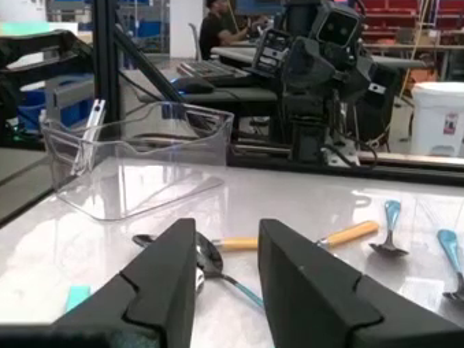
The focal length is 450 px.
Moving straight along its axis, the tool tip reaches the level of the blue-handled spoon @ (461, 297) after 0.22 metres.
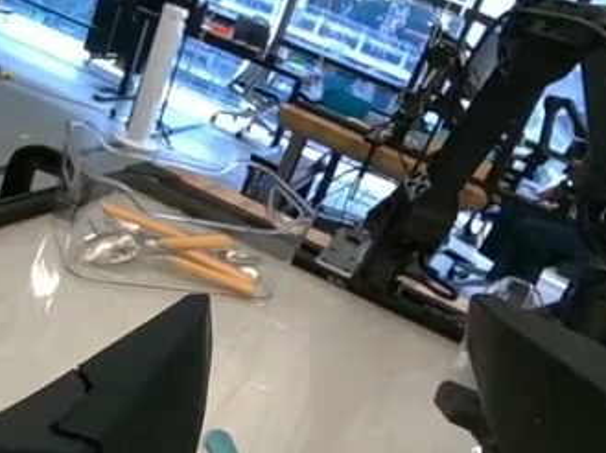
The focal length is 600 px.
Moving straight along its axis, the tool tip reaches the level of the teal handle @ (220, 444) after 0.24 metres.
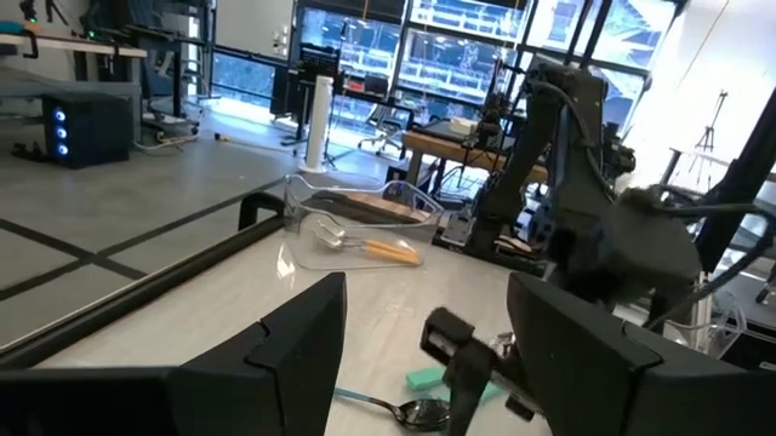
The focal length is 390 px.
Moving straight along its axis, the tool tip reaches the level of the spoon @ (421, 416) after 0.19 metres.
